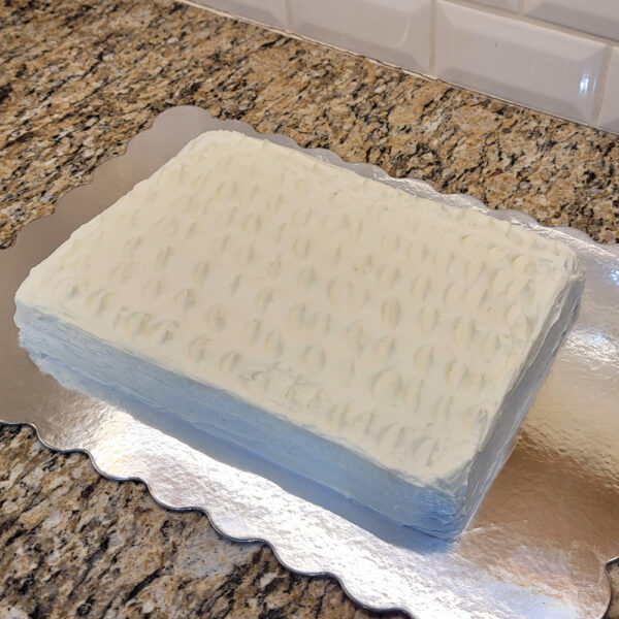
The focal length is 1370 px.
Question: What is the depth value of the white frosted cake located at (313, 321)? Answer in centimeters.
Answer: I'd say 84.1 cm.

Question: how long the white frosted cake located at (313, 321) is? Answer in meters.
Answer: It's about 0.320 m long.

